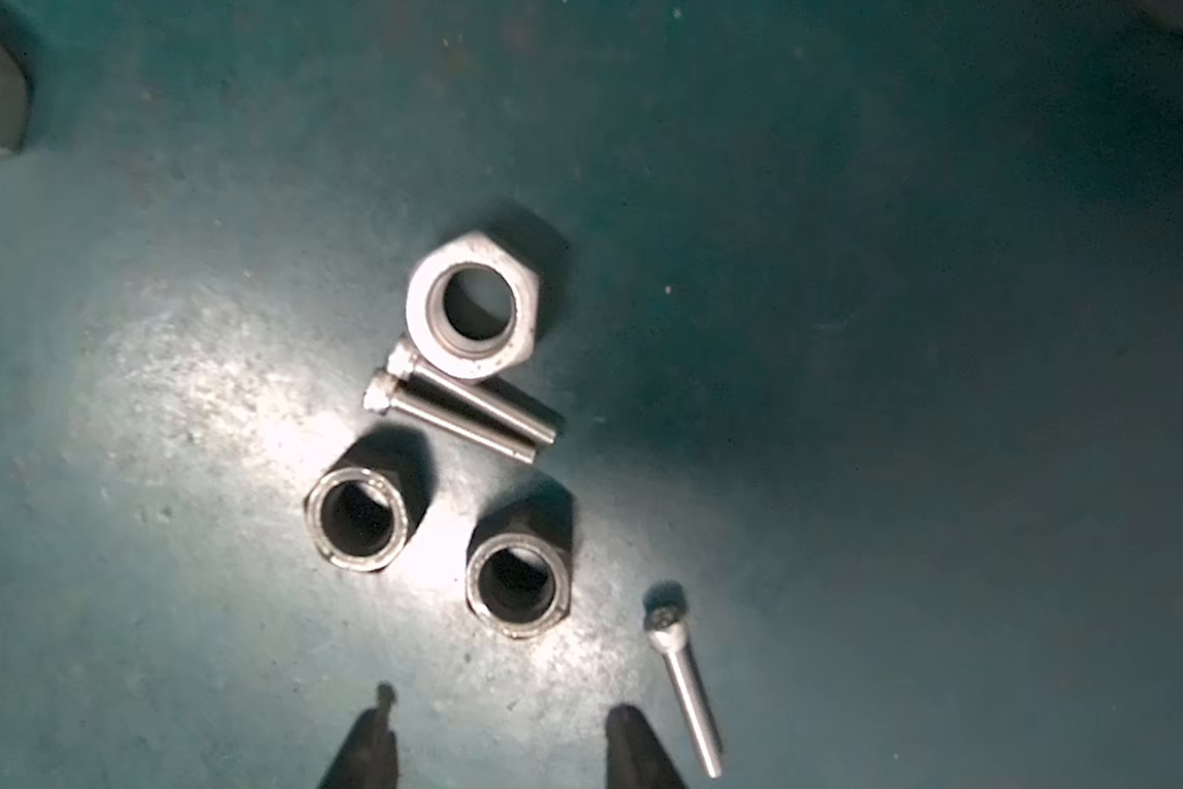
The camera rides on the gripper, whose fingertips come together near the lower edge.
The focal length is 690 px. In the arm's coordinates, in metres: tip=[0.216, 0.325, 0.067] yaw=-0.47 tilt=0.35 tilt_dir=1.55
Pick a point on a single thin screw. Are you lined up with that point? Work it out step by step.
Single thin screw: pixel (684, 686)
Where the gripper would land: (521, 582)
Error right in the picture ≈ 0.033 m
Error up in the picture ≈ -0.021 m
Picture right, in the arm's axes = (cos(yaw), sin(yaw)) = (cos(-0.47), sin(-0.47)) = (0.892, -0.453)
Picture up, in the arm's axes = (-sin(yaw), cos(yaw)) = (0.453, 0.892)
Move = error right × picture right + error up × picture up = 0.033 × (0.892, -0.453) + (-0.021) × (0.453, 0.892) = (0.020, -0.034) m
New position = tip + move = (0.216, 0.325) + (0.020, -0.034) = (0.236, 0.291) m
Distance to move = √(0.020² + (-0.034)²) = 0.039 m
Lined up (within 0.02 m)? 0.039 ≥ 0.02, so no
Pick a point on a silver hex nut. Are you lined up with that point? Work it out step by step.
Silver hex nut: pixel (473, 307)
Where the gripper would land: (521, 582)
Error right in the picture ≈ -0.011 m
Error up in the picture ≈ 0.052 m
Picture right, in the arm's axes = (cos(yaw), sin(yaw)) = (cos(-0.47), sin(-0.47)) = (0.892, -0.453)
Picture up, in the arm's axes = (-sin(yaw), cos(yaw)) = (0.453, 0.892)
Move = error right × picture right + error up × picture up = -0.011 × (0.892, -0.453) + 0.052 × (0.453, 0.892) = (0.014, 0.051) m
New position = tip + move = (0.216, 0.325) + (0.014, 0.051) = (0.230, 0.376) m
Distance to move = √(0.014² + 0.051²) = 0.053 m
Lined up (within 0.02 m)? 0.053 ≥ 0.02, so no
